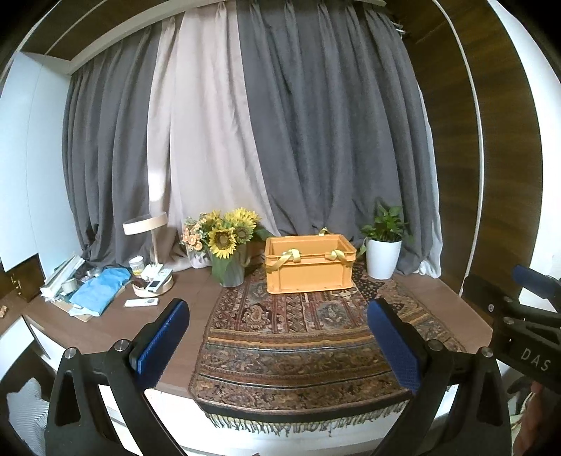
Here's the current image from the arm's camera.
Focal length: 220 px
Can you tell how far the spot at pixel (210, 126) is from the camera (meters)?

Roughly 0.723 m.

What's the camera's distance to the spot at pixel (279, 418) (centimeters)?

The camera is 29.1 cm from the spot at pixel (279, 418).

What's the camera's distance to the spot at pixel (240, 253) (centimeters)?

Close to 71.7 cm.

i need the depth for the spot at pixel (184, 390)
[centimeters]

Depth: 33.8 cm.

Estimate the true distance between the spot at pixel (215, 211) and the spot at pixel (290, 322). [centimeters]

It's about 44.5 cm.

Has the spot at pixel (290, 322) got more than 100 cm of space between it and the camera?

No

